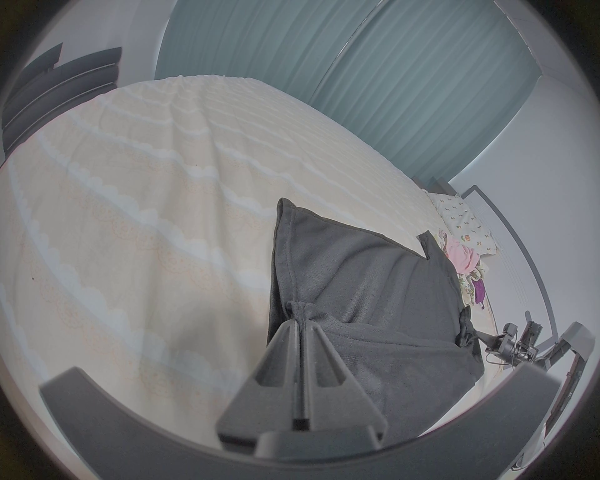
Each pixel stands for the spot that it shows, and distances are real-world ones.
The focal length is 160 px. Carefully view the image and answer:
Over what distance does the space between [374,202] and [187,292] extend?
0.392 meters

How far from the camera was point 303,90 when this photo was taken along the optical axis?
1.047 m

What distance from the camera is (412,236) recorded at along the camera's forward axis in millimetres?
381

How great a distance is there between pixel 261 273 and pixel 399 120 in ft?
5.609

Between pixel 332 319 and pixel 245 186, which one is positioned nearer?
pixel 332 319

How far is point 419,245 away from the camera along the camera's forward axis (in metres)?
0.372

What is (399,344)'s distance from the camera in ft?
0.495

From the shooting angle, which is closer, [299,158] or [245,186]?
[245,186]

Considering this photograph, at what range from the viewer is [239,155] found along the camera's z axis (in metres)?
0.211

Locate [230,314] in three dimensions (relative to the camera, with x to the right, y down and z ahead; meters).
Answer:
(-0.049, 0.053, 0.104)

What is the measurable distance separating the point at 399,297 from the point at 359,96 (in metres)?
1.554

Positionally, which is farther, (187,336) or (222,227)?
(222,227)

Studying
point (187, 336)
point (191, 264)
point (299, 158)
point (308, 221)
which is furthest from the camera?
point (299, 158)

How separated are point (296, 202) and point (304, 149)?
202mm

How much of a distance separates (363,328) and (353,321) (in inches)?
0.52

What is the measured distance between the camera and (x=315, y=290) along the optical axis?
0.142 metres

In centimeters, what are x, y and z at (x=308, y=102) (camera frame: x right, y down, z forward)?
(7.9, -116.7, 112.1)

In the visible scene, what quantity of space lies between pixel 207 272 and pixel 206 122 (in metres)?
0.248

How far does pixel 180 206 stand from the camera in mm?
126

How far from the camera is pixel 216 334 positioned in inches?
3.64

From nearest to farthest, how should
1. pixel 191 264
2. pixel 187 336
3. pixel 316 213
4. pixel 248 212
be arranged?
1. pixel 187 336
2. pixel 191 264
3. pixel 248 212
4. pixel 316 213

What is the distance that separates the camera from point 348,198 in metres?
0.299

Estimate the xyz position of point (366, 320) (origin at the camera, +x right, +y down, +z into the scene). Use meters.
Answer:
(0.067, 0.081, 0.147)
